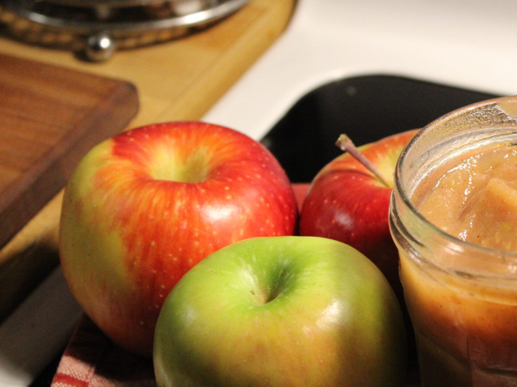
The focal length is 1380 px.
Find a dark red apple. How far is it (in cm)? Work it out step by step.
Pixel: (162, 217)
Edges: (70, 288), (259, 144)
Span in pixels = √((259 - 70)² + (288 - 144)²) = 238 px
True span ≈ 7.6 cm
Distance = focal length · true span / span in pixels = 1380 · 7.6 / 238 = 44.1 cm
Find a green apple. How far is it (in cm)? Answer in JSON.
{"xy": [280, 358], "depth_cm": 38.4}
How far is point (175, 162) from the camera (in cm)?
46.5
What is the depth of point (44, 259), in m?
0.512
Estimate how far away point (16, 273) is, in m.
0.498
